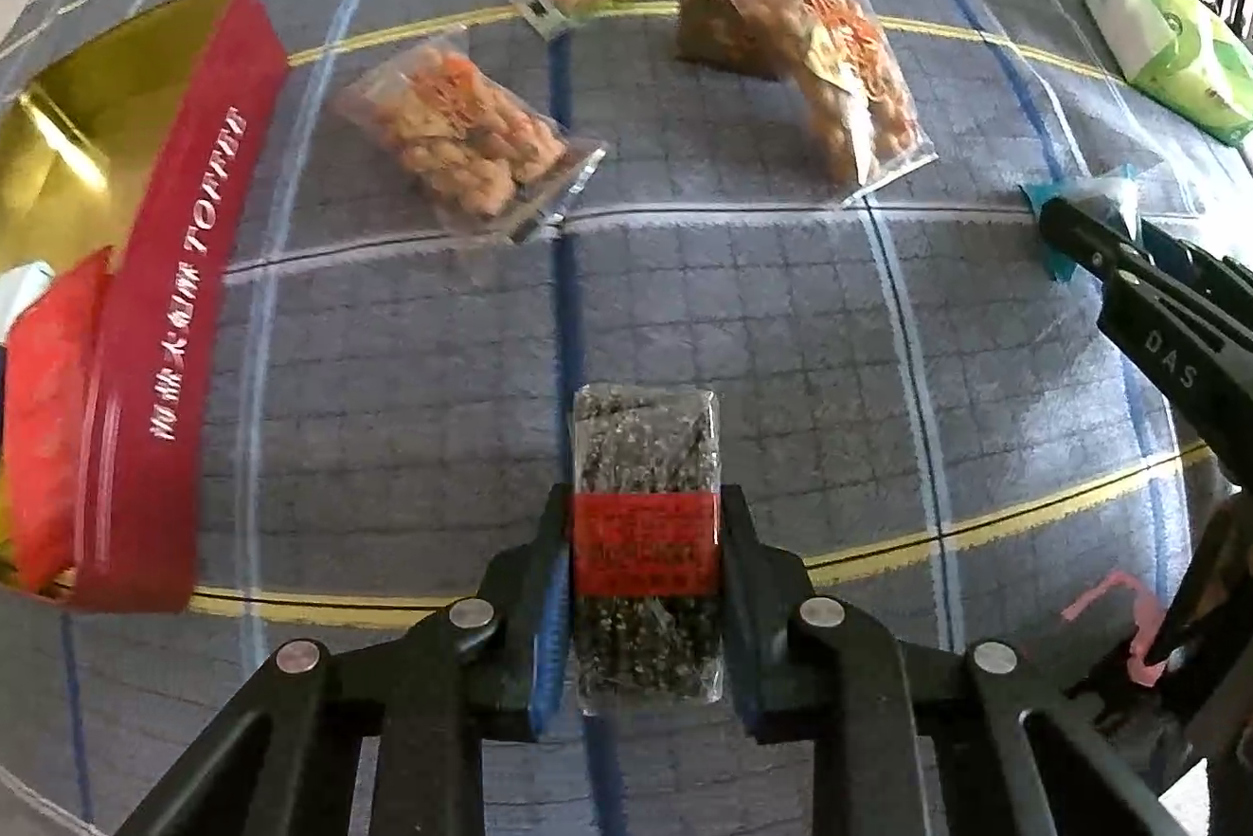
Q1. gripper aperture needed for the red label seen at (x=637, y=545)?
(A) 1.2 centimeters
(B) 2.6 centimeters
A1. B

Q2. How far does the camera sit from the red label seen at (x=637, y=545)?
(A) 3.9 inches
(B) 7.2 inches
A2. A

